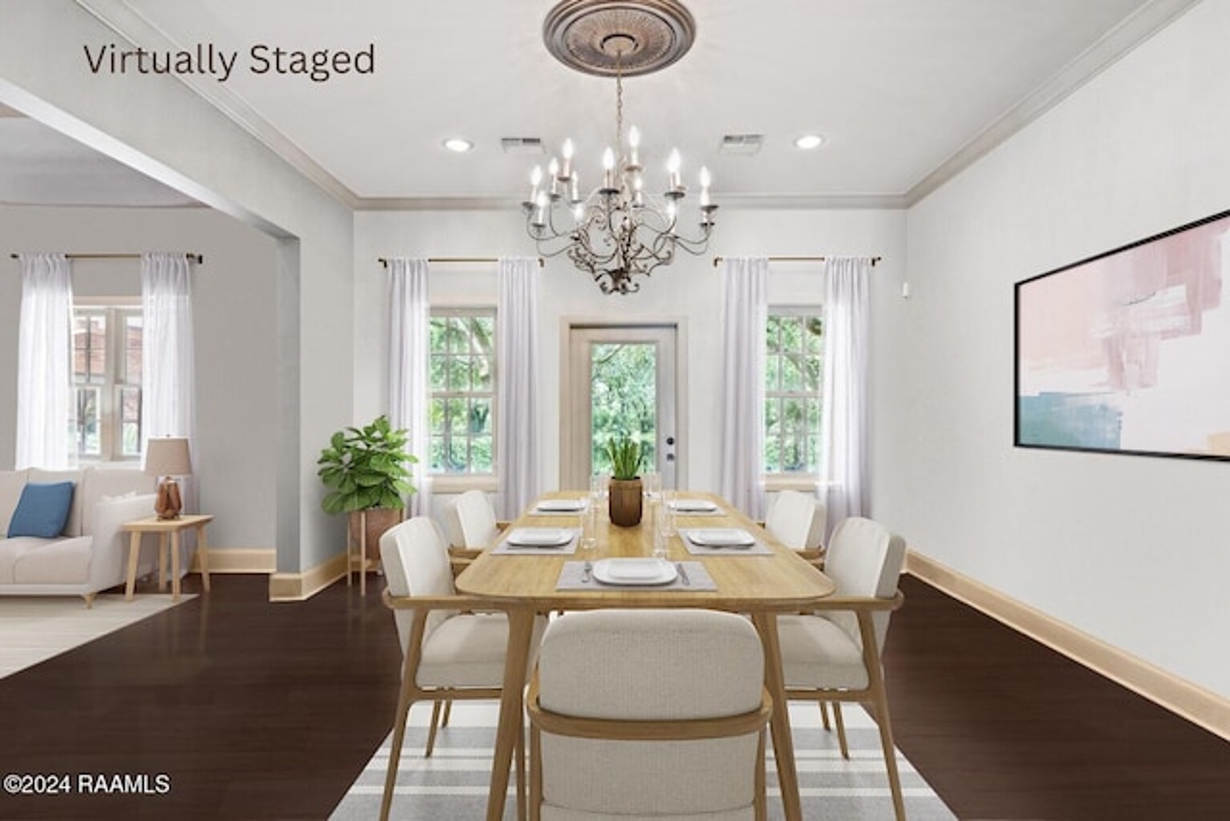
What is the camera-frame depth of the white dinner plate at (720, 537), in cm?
249.4
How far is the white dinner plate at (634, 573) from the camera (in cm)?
198.9
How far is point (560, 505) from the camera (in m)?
3.36
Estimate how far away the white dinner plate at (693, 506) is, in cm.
335.9
